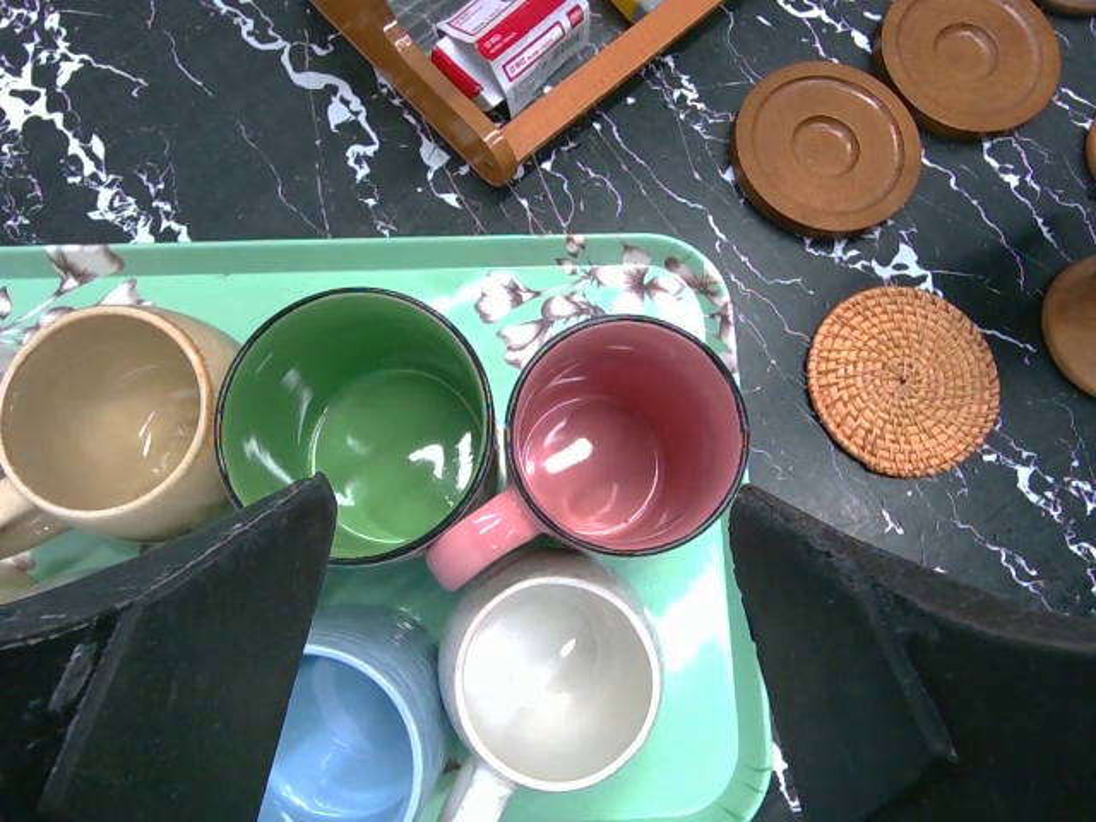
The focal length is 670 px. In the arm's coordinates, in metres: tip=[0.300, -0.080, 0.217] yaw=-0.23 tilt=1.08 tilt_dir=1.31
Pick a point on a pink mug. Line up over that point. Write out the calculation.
Pink mug: at (625, 415)
Going straight down, the gripper lands at: (516, 521)
Gap right in the picture ~ 0.057 m
Gap up in the picture ~ 0.059 m
Picture right, in the arm's axes = (cos(yaw), sin(yaw)) = (cos(-0.23), sin(-0.23)) = (0.974, -0.228)
Picture up, in the arm's axes = (-sin(yaw), cos(yaw)) = (0.228, 0.974)
Move = gap right * picture right + gap up * picture up = 0.057 * (0.974, -0.228) + 0.059 * (0.228, 0.974) = (0.069, 0.044) m
Goal = tip + move = (0.300, -0.080) + (0.069, 0.044) = (0.369, -0.036) m
Distance to move = sqrt(0.069**2 + 0.044**2) = 0.082 m
Lined up before the move (within 0.02 m)? 0.082 >= 0.02, so no
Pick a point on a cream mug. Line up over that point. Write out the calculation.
Cream mug: at (108, 394)
Going straight down, the gripper lands at: (516, 521)
Gap right in the picture ~ -0.193 m
Gap up in the picture ~ 0.063 m
Picture right, in the arm's axes = (cos(yaw), sin(yaw)) = (cos(-0.23), sin(-0.23)) = (0.974, -0.228)
Picture up, in the arm's axes = (-sin(yaw), cos(yaw)) = (0.228, 0.974)
Move = gap right * picture right + gap up * picture up = -0.193 * (0.974, -0.228) + 0.063 * (0.228, 0.974) = (-0.174, 0.105) m
Goal = tip + move = (0.300, -0.080) + (-0.174, 0.105) = (0.126, 0.025) m
Distance to move = sqrt((-0.174)**2 + 0.105**2) = 0.203 m
Lined up before the move (within 0.02 m)? 0.203 >= 0.02, so no
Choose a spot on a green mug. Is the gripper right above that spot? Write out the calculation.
Green mug: at (355, 386)
Going straight down, the gripper lands at: (516, 521)
Gap right in the picture ~ -0.079 m
Gap up in the picture ~ 0.072 m
Picture right, in the arm's axes = (cos(yaw), sin(yaw)) = (cos(-0.23), sin(-0.23)) = (0.974, -0.228)
Picture up, in the arm's axes = (-sin(yaw), cos(yaw)) = (0.228, 0.974)
Move = gap right * picture right + gap up * picture up = -0.079 * (0.974, -0.228) + 0.072 * (0.228, 0.974) = (-0.061, 0.088) m
Goal = tip + move = (0.300, -0.080) + (-0.061, 0.088) = (0.239, 0.008) m
Distance to move = sqrt((-0.061)**2 + 0.088**2) = 0.107 m
Lined up (within 0.02 m)? 0.107 >= 0.02, so no
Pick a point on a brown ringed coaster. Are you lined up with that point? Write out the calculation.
Brown ringed coaster: at (824, 144)
Going straight down, the gripper lands at: (516, 521)
Gap right in the picture ~ 0.180 m
Gap up in the picture ~ 0.223 m
Picture right, in the arm's axes = (cos(yaw), sin(yaw)) = (cos(-0.23), sin(-0.23)) = (0.974, -0.228)
Picture up, in the arm's axes = (-sin(yaw), cos(yaw)) = (0.228, 0.974)
Move = gap right * picture right + gap up * picture up = 0.180 * (0.974, -0.228) + 0.223 * (0.228, 0.974) = (0.226, 0.176) m
Goal = tip + move = (0.300, -0.080) + (0.226, 0.176) = (0.526, 0.096) m
Distance to move = sqrt(0.226**2 + 0.176**2) = 0.286 m
Lined up (within 0.02 m)? 0.286 >= 0.02, so no
